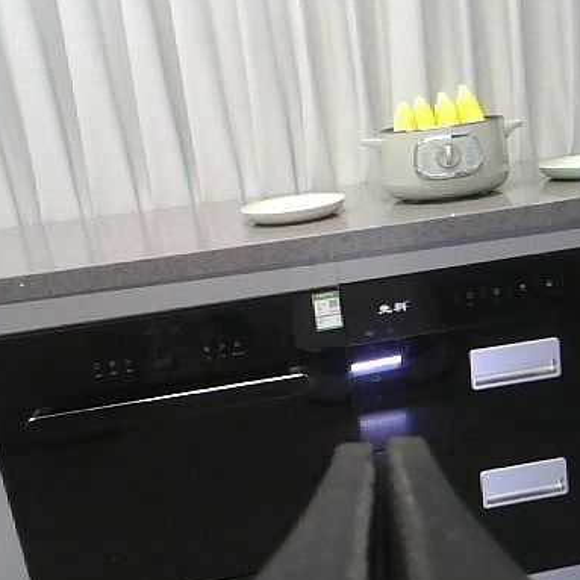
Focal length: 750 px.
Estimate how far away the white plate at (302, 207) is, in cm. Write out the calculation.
Physical size ≈ 17.1 cm
Opposite edges: (246, 215), (341, 203)
Apparent size = √((341 - 246)² + (215 - 203)²) = 96 px
Depth = focal length × physical size / apparent size = 750 × 17.1 / 96 = 133.6 cm
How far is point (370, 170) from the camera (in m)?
1.84
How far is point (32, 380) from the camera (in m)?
1.22
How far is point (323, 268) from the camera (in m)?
1.24
